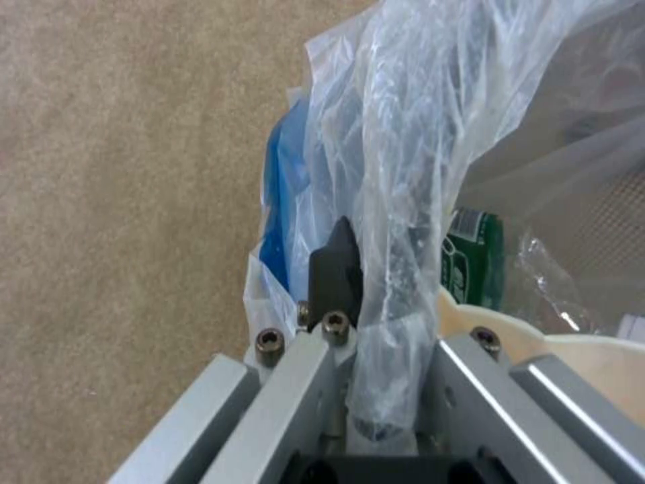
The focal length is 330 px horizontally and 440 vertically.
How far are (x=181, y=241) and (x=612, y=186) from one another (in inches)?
15.25

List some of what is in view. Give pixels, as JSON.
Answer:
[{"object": "green-label bottle", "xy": [473, 259]}, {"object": "crinkled white bag", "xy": [417, 135]}]

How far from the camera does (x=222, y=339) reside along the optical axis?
355 millimetres

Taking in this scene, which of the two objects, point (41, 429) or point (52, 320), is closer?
point (41, 429)

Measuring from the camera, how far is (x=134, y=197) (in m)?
0.393

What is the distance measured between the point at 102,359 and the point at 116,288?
57 millimetres

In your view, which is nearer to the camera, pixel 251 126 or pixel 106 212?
pixel 106 212

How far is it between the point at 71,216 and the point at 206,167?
0.514 feet

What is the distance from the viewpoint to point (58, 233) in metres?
0.366

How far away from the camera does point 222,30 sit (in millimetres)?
498

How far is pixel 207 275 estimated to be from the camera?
375 mm

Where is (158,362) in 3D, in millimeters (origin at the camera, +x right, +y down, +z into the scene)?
(-169, 91, 337)

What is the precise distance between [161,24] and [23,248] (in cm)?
29.6

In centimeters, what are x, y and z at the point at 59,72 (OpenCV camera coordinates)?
(-35.4, -17.4, 43.7)

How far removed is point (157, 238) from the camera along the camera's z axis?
0.381 meters

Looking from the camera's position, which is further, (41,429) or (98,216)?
(98,216)

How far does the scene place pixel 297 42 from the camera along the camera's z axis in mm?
508

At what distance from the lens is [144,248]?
374 millimetres
